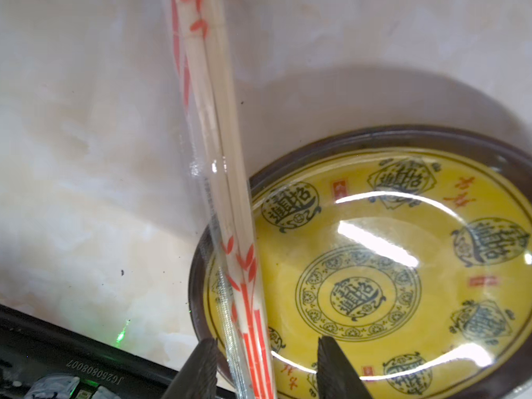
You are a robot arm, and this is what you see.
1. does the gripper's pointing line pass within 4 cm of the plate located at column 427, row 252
no
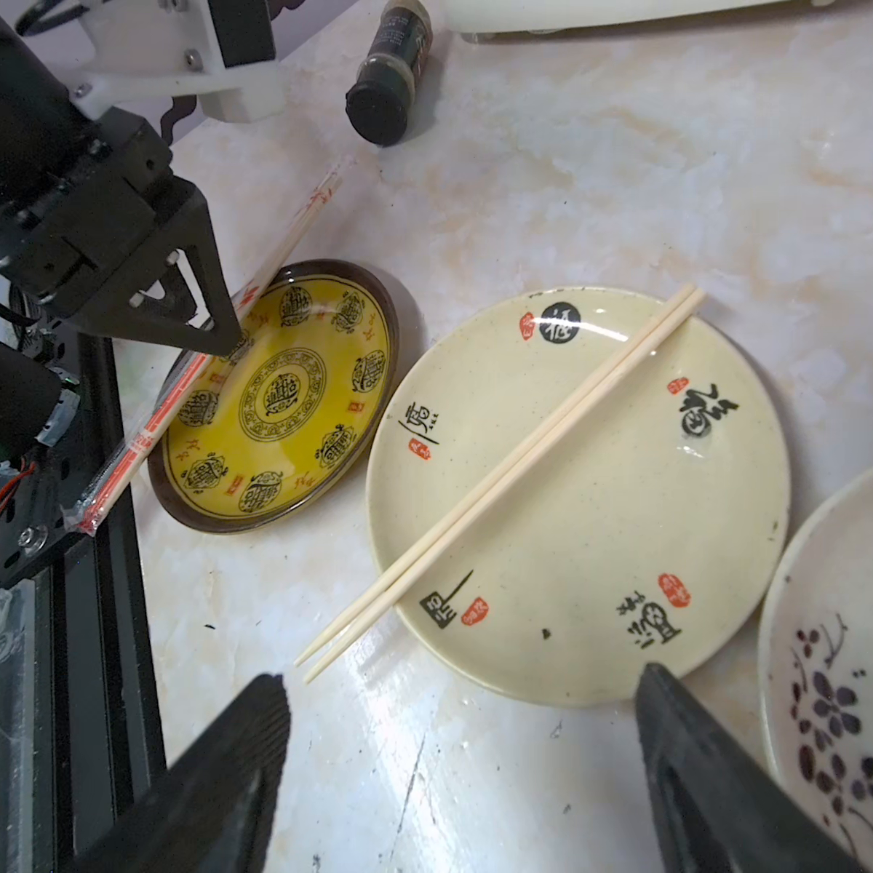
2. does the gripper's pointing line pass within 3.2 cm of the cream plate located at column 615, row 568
no
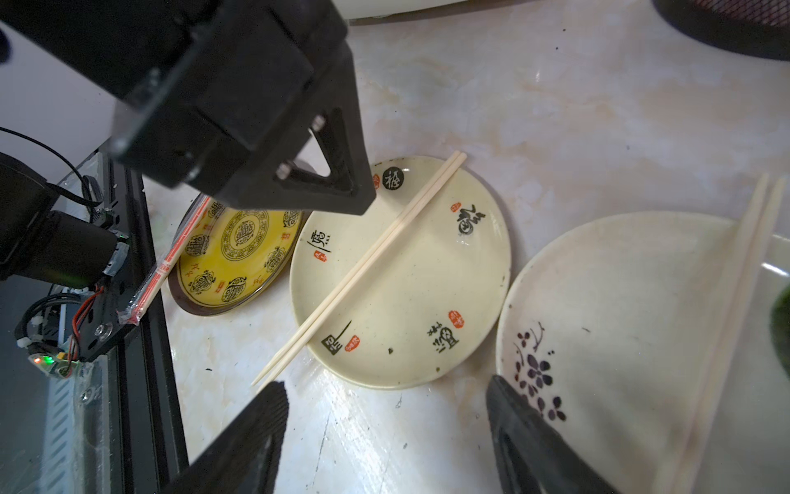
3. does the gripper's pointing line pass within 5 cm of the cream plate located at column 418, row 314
yes
